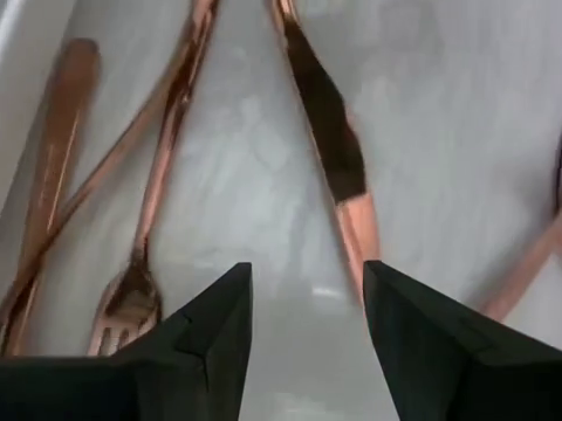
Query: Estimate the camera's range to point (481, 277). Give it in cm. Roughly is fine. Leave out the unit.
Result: 16
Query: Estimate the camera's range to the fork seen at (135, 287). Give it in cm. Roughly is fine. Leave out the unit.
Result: 13
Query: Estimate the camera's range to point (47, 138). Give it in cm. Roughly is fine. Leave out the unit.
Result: 14
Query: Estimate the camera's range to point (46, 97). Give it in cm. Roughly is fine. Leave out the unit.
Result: 14
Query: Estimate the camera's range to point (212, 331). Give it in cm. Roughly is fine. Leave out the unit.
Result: 7
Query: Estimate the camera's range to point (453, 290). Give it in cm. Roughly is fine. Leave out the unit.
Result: 16
